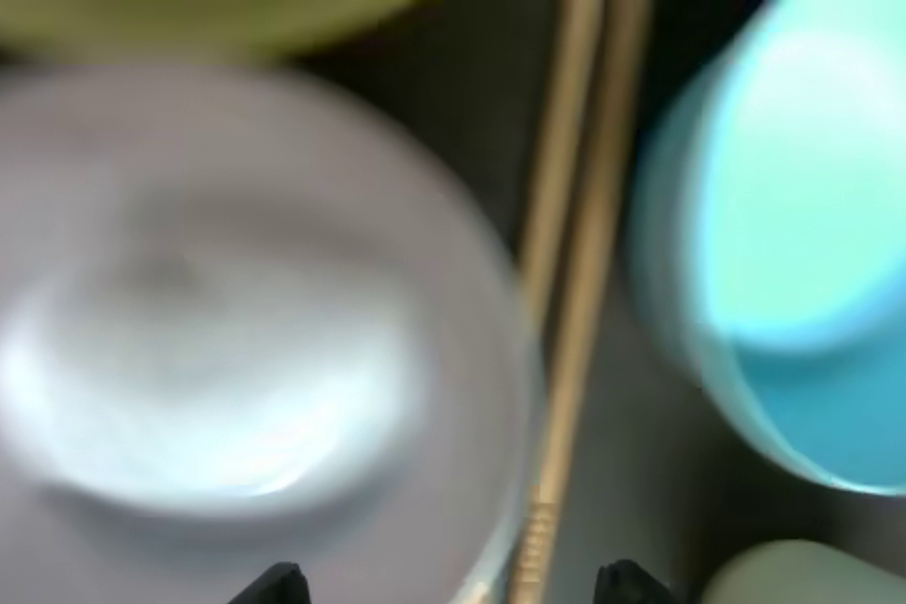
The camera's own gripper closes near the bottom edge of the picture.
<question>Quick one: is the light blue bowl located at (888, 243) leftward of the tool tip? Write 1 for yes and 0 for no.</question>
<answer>0</answer>
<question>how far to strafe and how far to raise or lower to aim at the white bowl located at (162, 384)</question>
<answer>I'd say 6.4 cm left and 0.3 cm up.</answer>
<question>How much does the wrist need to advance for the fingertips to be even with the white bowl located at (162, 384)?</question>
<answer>Close to 6.0 cm.</answer>
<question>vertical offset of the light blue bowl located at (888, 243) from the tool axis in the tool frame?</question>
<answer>You'd move 2.2 cm up.</answer>
